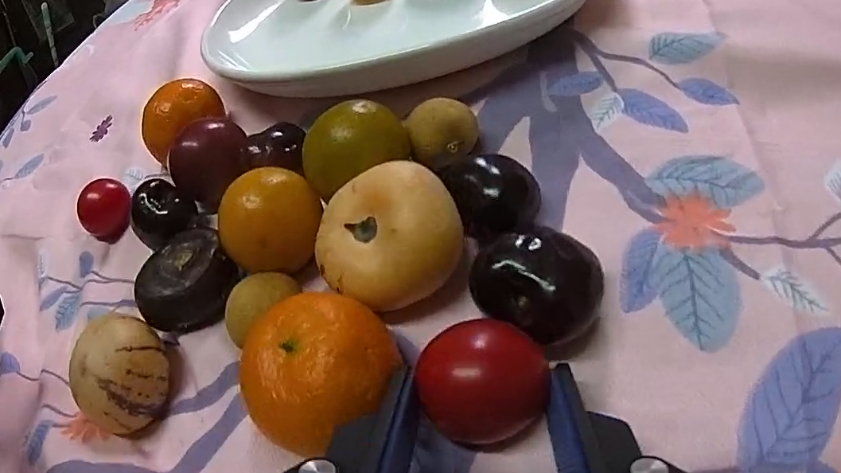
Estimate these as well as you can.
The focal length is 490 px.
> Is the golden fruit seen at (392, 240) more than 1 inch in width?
Yes
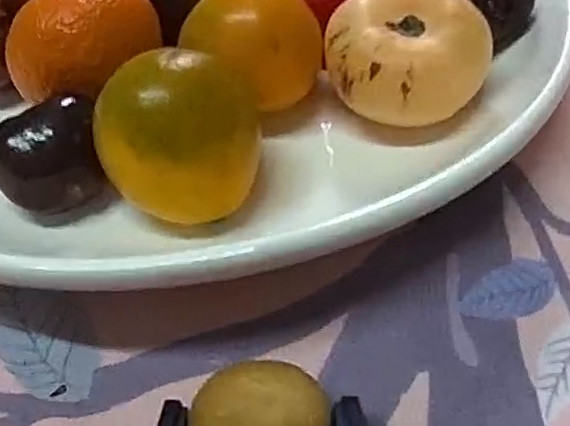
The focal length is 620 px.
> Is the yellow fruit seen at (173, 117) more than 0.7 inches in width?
Yes
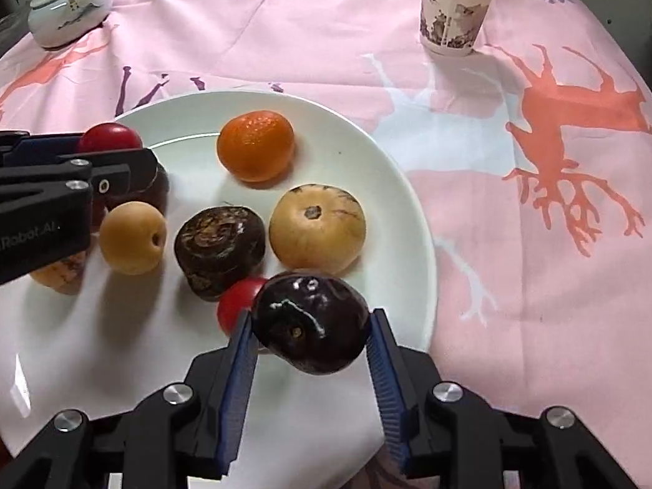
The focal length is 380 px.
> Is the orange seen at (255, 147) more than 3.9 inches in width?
No
